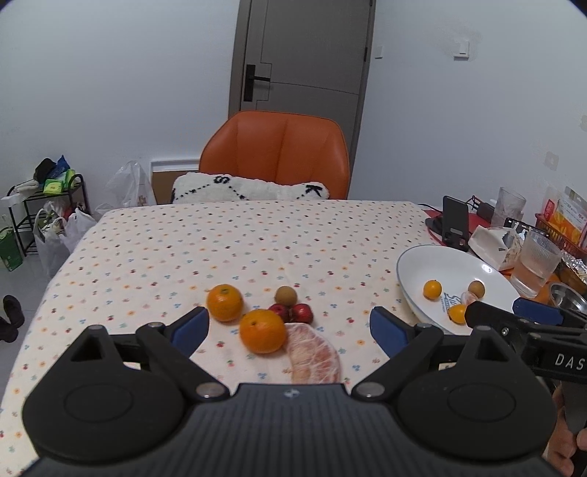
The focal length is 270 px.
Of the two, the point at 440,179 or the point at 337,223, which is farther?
the point at 440,179

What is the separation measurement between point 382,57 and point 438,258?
1.581 meters

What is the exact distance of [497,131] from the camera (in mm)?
741

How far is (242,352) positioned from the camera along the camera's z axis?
23.9 centimetres

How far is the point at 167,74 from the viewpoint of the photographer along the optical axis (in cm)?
125.3

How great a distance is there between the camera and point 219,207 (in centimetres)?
50.2

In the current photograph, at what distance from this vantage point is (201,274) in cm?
33.0

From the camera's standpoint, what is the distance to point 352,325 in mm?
283

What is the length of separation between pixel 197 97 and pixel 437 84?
1.316m

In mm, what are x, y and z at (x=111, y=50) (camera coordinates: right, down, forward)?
(-1075, -1158, 1040)

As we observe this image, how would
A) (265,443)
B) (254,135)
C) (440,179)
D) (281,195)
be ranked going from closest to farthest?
(265,443)
(281,195)
(254,135)
(440,179)

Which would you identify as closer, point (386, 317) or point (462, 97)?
point (386, 317)

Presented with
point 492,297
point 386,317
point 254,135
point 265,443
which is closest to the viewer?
point 265,443

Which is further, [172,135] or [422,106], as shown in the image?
[172,135]

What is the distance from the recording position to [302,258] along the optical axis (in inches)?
15.18

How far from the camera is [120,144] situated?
1.379 meters

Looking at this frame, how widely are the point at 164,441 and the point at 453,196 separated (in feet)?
4.102

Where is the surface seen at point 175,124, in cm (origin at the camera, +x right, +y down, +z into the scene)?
(-70.3, -72.7, 143.5)

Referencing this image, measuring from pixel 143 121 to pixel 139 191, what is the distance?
0.447 metres

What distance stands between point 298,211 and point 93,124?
5.238 feet

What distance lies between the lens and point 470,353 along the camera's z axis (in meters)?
0.069

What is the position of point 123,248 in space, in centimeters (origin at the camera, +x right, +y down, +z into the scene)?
(-25.3, 0.6, 35.5)

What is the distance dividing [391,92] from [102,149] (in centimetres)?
180.4
